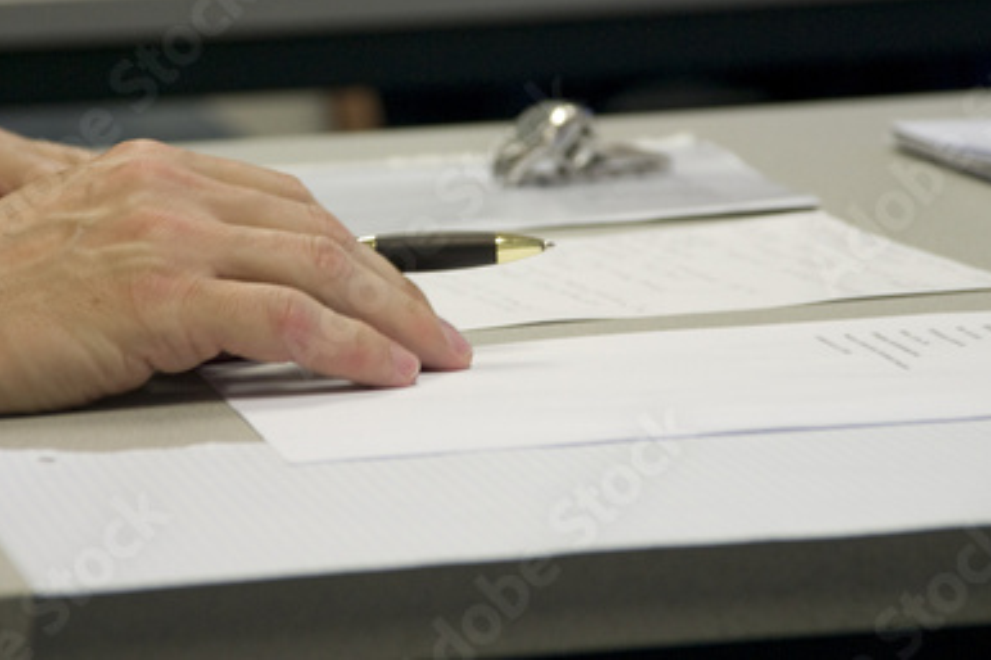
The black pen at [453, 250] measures 1.4 cm across.
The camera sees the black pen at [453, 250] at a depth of 112.6 cm.
